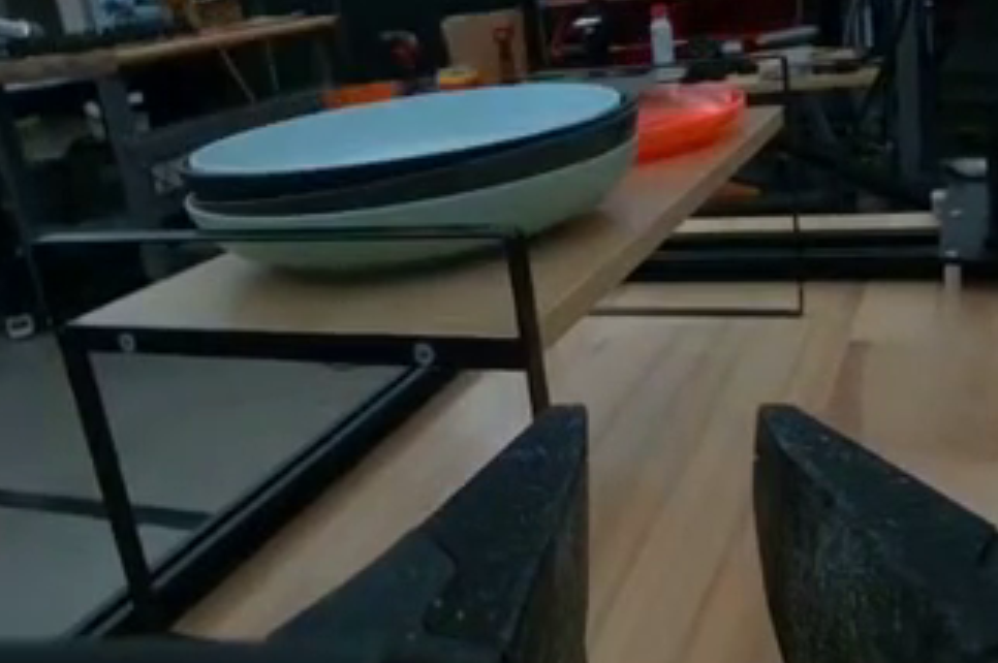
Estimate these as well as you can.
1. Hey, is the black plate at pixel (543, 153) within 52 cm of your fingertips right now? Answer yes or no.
yes
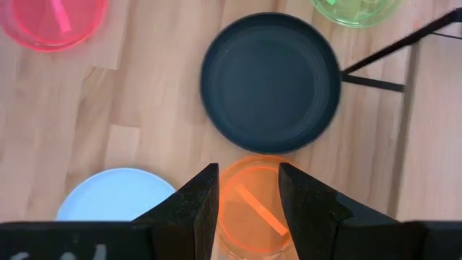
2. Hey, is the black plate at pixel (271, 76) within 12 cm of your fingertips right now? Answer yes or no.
no
